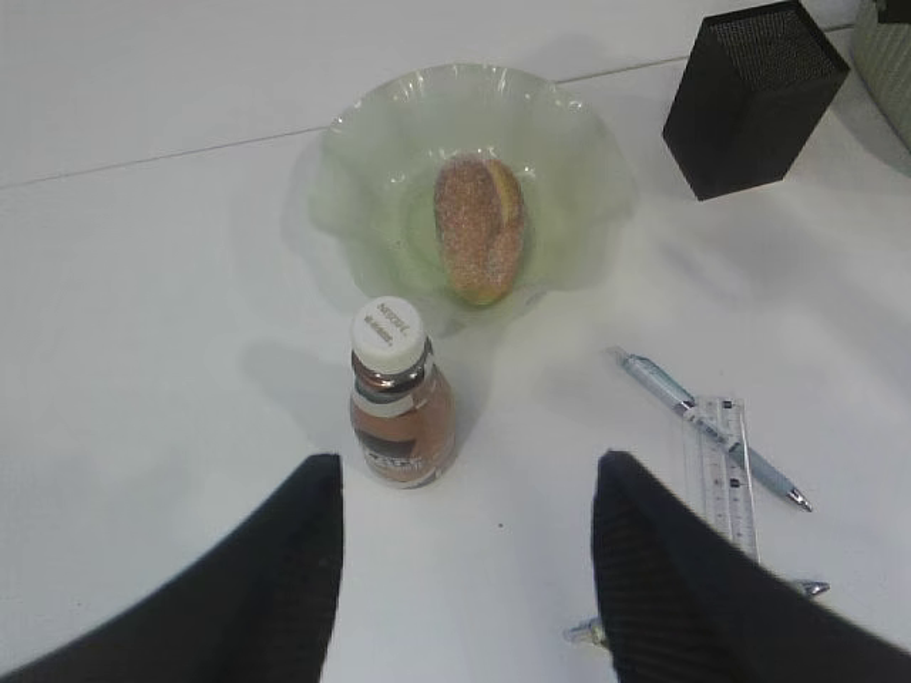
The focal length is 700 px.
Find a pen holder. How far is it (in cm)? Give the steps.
Location: (763, 74)
Opposite edges: (687, 62), (807, 137)
Span in the image = √((807 − 687)² + (137 − 62)²) = 142 px
Real span ≈ 9.8 cm
Distance = focal length × real span ÷ span in the image = 700 × 9.8 ÷ 142 = 48.3 cm
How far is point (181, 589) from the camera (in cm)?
7.9
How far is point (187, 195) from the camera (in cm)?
54.3
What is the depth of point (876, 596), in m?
0.400
